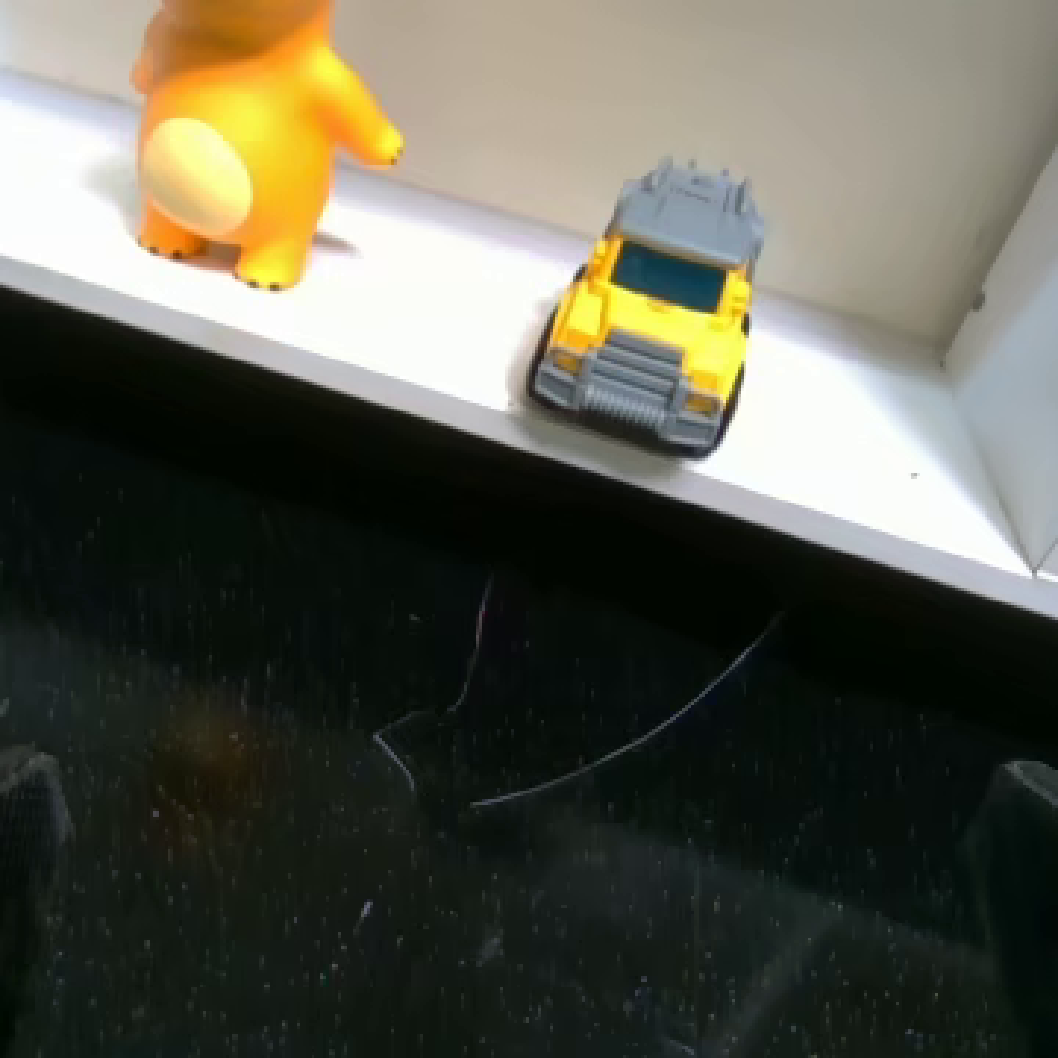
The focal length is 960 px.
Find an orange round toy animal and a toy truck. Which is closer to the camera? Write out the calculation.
Orange round toy animal: pixel (251, 86), depth ≈ 30.4 cm
Toy truck: pixel (636, 368), depth ≈ 26.6 cm
Depths: 26.6 < 30.4
Closer: toy truck
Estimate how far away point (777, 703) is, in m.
0.355
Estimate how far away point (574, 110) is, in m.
0.431
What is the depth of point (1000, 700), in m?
0.380
